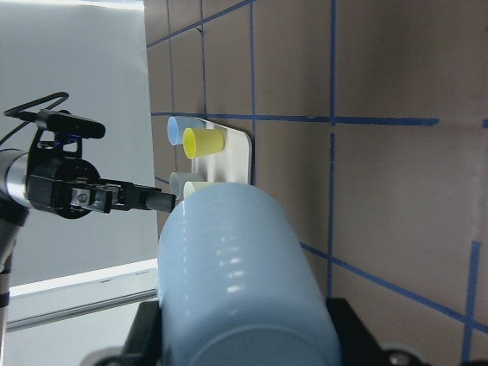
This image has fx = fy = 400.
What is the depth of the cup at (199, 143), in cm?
99.5
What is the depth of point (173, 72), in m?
1.26
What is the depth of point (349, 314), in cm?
13.8
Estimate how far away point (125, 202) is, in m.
0.49
